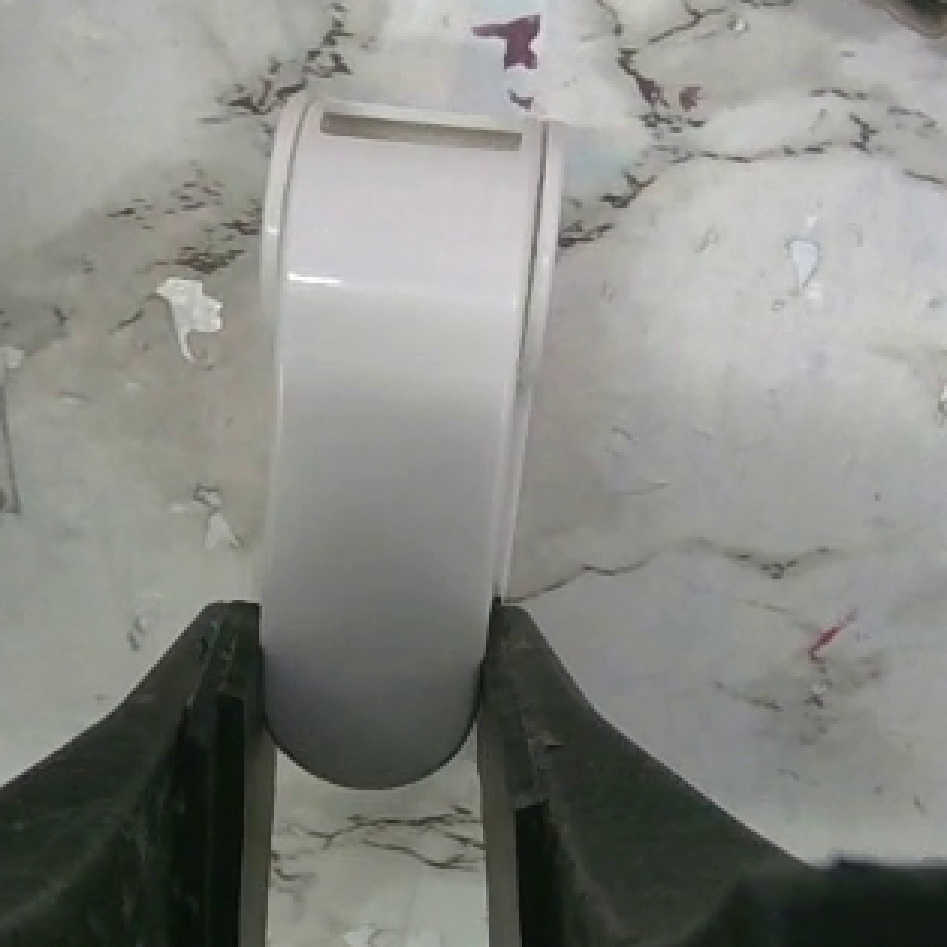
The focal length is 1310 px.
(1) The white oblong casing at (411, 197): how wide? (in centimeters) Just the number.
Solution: 2.2
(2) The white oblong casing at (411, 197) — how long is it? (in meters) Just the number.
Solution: 0.067
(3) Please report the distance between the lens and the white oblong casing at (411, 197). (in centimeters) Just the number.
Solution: 11.4
